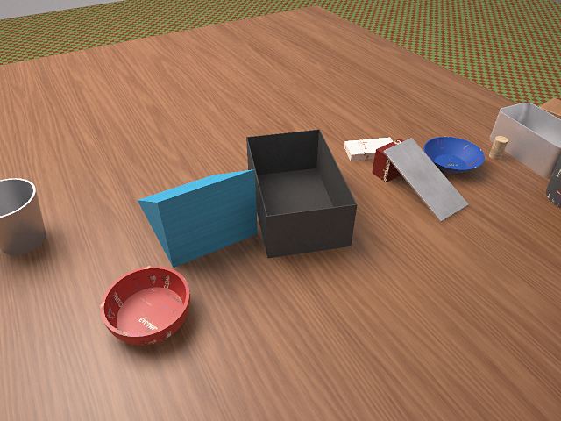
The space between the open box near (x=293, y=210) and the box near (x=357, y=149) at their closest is 3 in.
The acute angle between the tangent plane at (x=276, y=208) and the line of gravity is 90 degrees.
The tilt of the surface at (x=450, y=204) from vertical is 67 degrees.
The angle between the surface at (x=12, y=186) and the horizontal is 80 degrees.
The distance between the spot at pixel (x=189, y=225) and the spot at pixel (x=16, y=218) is 9 in.
